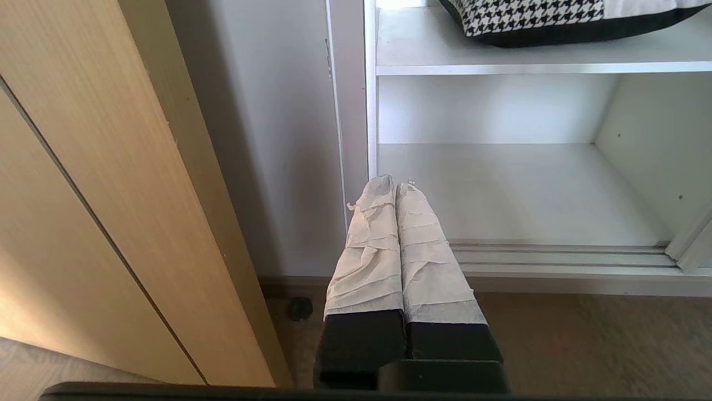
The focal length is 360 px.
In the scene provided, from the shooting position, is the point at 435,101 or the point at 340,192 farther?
the point at 435,101

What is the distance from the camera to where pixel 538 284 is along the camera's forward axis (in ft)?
2.98

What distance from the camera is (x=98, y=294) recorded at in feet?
1.79

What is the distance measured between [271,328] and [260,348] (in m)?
0.04

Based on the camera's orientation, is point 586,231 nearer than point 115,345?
No

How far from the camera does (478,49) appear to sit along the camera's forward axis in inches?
28.34

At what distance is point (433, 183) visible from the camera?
1128 mm

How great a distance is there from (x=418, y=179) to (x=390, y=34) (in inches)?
18.14

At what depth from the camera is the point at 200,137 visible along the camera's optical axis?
326mm

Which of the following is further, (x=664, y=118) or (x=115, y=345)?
(x=664, y=118)

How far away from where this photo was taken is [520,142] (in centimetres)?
124.8

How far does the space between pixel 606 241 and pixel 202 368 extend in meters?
0.99

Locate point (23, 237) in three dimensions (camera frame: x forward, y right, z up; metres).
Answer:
(0.484, -0.456, -0.044)

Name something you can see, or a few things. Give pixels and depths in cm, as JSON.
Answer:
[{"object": "wooden cabinet", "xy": [110, 195], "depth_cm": 37.2}]

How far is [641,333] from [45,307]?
1226mm

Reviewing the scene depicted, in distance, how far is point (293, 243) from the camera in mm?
821

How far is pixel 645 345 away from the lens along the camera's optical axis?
0.80 m

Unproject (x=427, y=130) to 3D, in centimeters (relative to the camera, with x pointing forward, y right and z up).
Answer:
(126.9, 24.1, 26.4)
